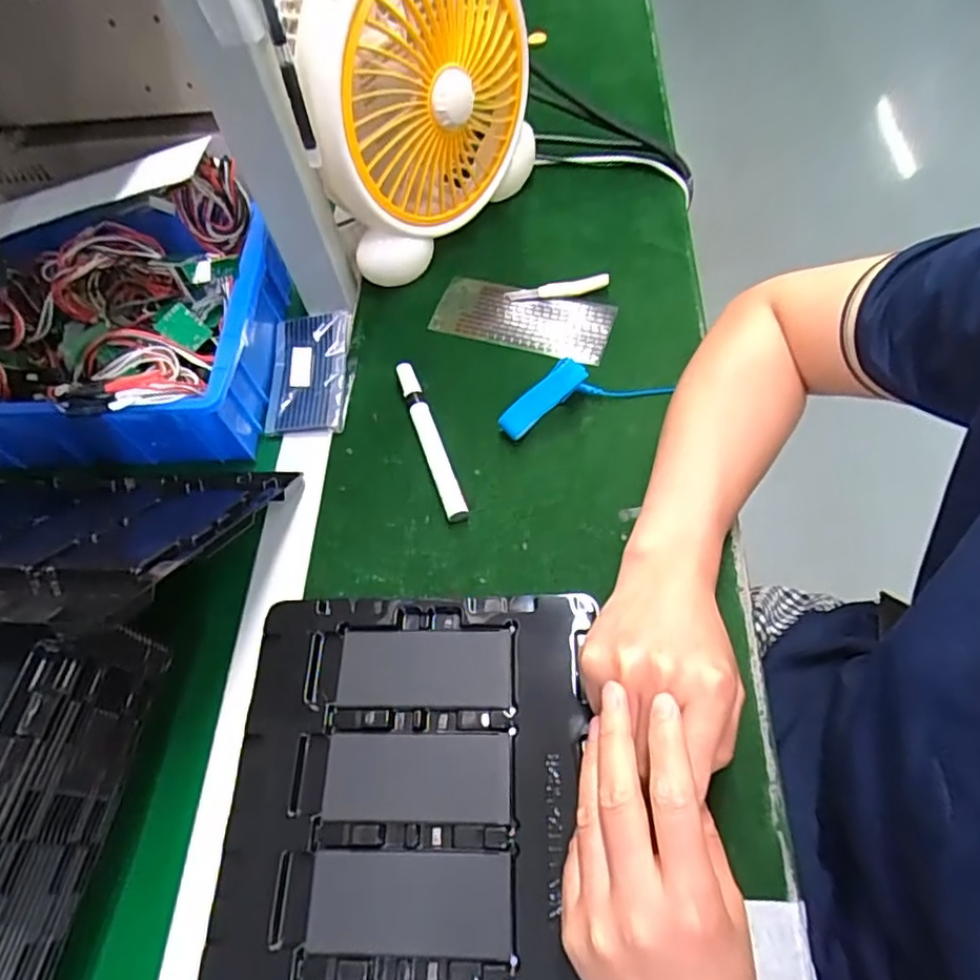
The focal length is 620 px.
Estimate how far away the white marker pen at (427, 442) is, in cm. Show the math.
Opposite edges: (401, 363), (460, 521)
Physical size parallel to the image plane: about 12.9 cm
Size in pixels = sqrt((460 - 401)^2 + (521 - 363)^2) = 169 px
Distance from the camera = focal length * physical size / size in pixels = 620 * 12.9 / 169 = 47.3 cm
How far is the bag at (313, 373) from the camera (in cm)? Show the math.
Opposite edges: (317, 315), (302, 433)
Physical size parallel to the image plane: about 9.8 cm
Size in pixels = sqrt((317 - 302)^2 + (433 - 315)^2) = 119 px
Distance from the camera = focal length * physical size / size in pixels = 620 * 9.8 / 119 = 51.1 cm
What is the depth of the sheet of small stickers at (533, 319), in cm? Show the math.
Opposite edges: (439, 301), (608, 337)
Physical size parallel to the image plane: about 14.9 cm
Size in pixels = sqrt((608 - 439)^2 + (337 - 301)^2) = 173 px
Distance from the camera = focal length * physical size / size in pixels = 620 * 14.9 / 173 = 53.4 cm
